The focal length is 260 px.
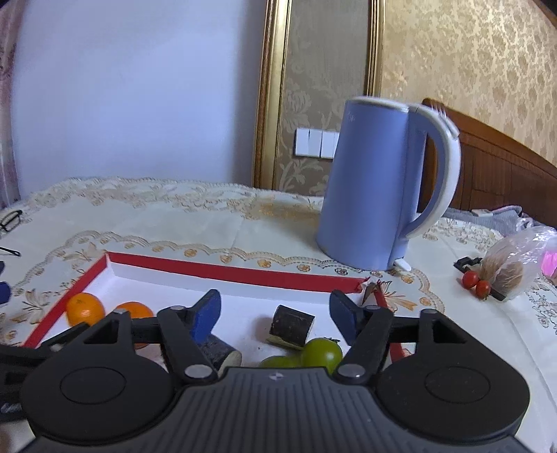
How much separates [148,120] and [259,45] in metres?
0.487

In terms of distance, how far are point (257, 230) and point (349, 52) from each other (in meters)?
0.724

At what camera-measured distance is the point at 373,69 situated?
0.724 metres

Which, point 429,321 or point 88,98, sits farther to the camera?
point 88,98

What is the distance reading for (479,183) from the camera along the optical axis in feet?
2.904

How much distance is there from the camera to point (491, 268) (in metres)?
0.297

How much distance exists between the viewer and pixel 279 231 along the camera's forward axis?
1.438 ft

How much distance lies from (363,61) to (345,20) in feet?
0.553

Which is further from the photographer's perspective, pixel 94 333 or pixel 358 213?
pixel 358 213

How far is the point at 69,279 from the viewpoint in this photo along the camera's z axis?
0.855 feet

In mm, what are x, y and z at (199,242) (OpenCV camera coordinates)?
(-116, 16, 384)

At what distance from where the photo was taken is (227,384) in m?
0.051

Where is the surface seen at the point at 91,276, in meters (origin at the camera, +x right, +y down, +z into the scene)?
(-0.213, 0.051, 0.245)

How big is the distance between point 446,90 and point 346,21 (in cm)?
52.7

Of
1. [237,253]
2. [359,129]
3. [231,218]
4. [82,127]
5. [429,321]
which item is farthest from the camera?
[82,127]

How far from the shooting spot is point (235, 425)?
40mm

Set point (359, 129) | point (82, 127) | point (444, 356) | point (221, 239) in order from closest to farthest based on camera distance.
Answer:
point (444, 356)
point (359, 129)
point (221, 239)
point (82, 127)

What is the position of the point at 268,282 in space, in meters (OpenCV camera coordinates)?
(-0.008, 0.053, 0.276)

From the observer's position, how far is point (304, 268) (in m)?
0.351

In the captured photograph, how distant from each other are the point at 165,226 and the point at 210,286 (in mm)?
196

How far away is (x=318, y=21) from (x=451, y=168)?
0.757m

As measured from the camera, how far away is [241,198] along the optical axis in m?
0.573

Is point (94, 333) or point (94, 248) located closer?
point (94, 333)
